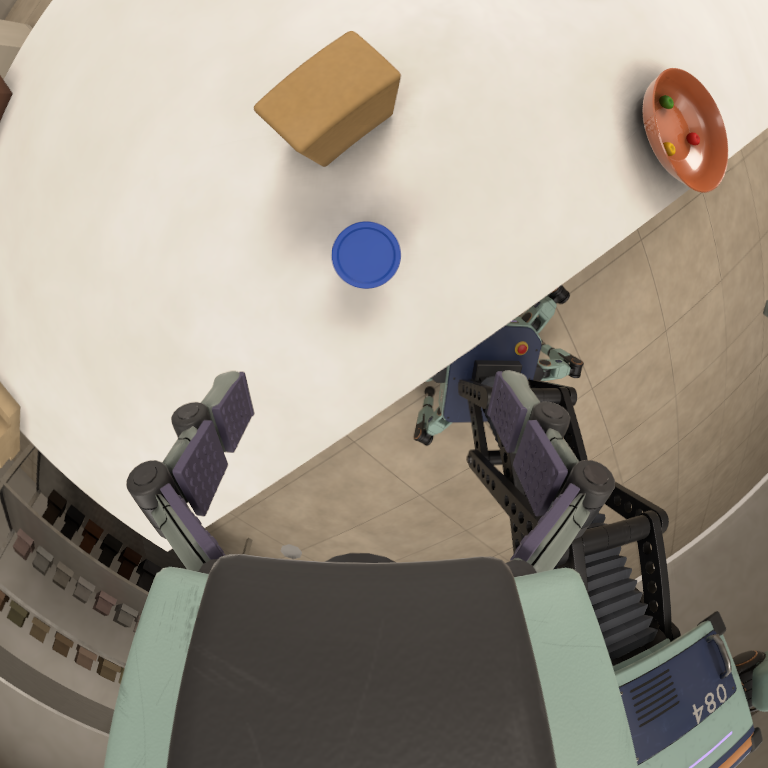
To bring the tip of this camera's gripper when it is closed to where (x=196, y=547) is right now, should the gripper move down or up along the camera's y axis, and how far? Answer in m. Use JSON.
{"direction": "down", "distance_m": 0.036}

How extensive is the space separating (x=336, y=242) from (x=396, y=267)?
0.197ft

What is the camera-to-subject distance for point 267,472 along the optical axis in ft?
1.793

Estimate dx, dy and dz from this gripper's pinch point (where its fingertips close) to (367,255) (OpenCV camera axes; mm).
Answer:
(-9, -122, 148)

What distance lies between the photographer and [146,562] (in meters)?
1.797

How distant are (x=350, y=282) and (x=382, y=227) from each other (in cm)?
6.0

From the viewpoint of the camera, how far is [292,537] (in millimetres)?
2036

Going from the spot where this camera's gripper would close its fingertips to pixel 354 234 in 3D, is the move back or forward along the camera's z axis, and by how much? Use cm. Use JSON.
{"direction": "forward", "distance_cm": 13.7}

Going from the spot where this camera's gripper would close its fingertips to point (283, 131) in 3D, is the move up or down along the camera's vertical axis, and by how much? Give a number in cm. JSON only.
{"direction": "up", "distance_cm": 18.8}

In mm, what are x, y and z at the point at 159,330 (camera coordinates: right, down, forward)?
(-325, -78, 397)

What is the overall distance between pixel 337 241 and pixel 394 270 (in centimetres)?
5.9

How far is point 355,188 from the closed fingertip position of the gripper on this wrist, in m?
0.284

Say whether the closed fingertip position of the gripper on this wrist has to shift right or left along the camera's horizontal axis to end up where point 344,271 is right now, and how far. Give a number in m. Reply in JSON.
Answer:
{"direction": "left", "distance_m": 0.031}

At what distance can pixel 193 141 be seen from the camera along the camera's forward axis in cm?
26.9

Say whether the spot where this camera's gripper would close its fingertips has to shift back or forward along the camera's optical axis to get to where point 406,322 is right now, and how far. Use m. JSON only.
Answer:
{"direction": "forward", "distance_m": 0.267}

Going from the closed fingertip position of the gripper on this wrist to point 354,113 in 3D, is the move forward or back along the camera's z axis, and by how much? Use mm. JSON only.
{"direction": "forward", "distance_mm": 48}

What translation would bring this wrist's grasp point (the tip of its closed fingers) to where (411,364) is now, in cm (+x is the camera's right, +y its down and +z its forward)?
(4.3, -3.0, 29.9)

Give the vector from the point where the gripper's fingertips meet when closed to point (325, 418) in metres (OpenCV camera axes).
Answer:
(-0.081, 0.048, 0.344)

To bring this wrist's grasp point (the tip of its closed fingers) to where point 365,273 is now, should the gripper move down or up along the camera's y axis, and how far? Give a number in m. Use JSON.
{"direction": "up", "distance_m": 0.107}

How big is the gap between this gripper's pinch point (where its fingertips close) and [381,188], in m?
0.283
